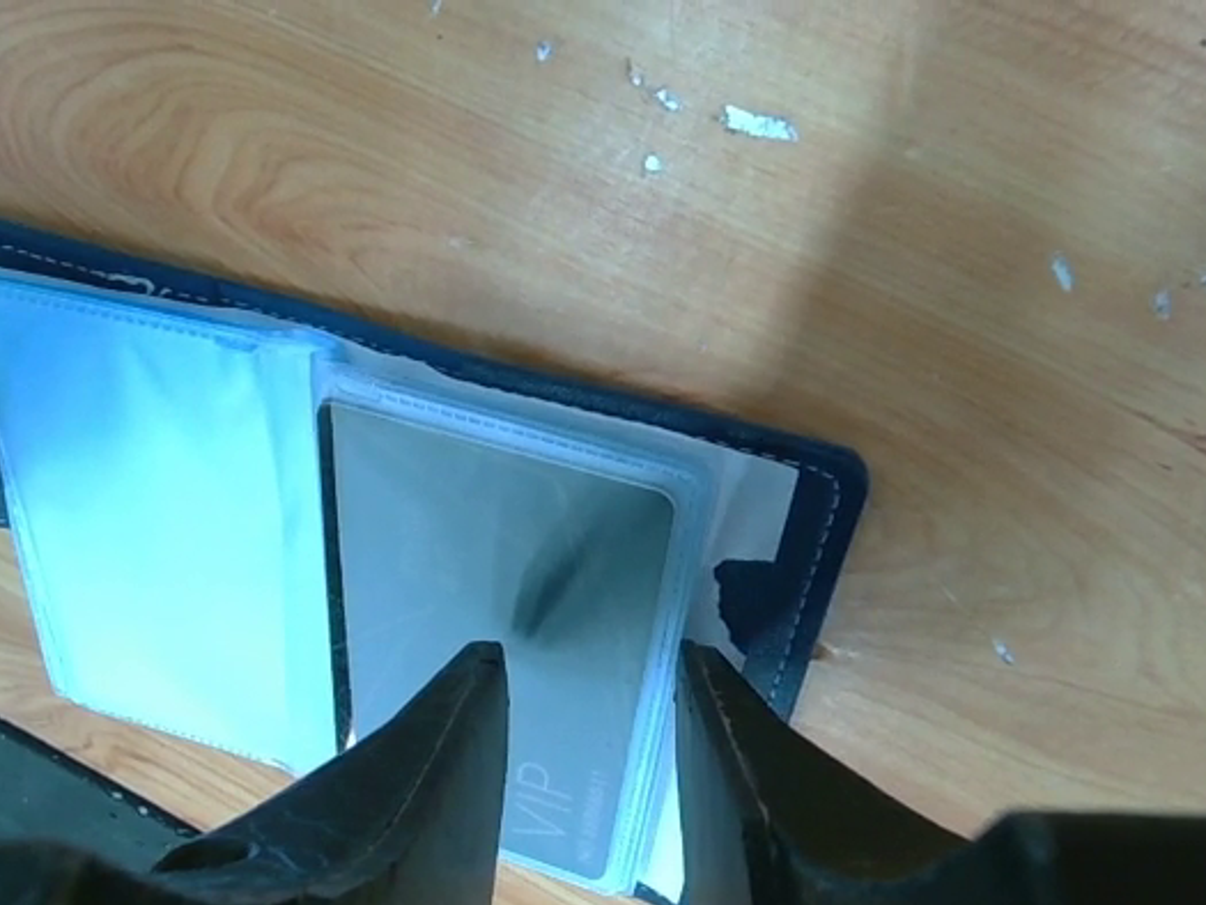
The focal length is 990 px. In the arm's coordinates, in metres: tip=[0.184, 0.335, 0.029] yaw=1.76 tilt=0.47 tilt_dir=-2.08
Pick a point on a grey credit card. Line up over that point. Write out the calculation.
Grey credit card: pixel (506, 550)
Going straight down, the gripper lands at: (572, 627)
Gap right in the image ~ -0.011 m
Gap up in the image ~ 0.012 m
Image right, in the arm's axes = (cos(yaw), sin(yaw)) = (cos(1.76), sin(1.76)) = (-0.188, 0.982)
Image up, in the arm's axes = (-sin(yaw), cos(yaw)) = (-0.982, -0.188)
Move = gap right * image right + gap up * image up = -0.011 * (-0.188, 0.982) + 0.012 * (-0.982, -0.188) = (-0.010, -0.013) m
Target = tip + move = (0.184, 0.335) + (-0.010, -0.013) = (0.174, 0.322) m
Length of the move = sqrt((-0.010)**2 + (-0.013)**2) = 0.016 m
Lined up already (within 0.02 m)? 0.016 < 0.02, so yes
